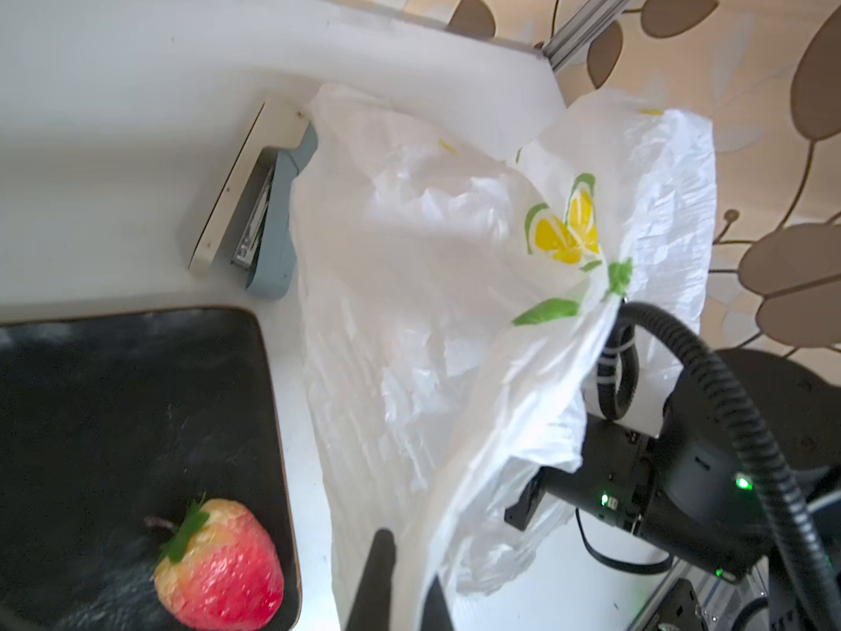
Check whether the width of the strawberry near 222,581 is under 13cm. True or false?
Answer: True
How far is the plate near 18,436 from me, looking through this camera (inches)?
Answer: Estimated at 8.2in.
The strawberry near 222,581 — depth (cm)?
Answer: Approximately 20.7cm.
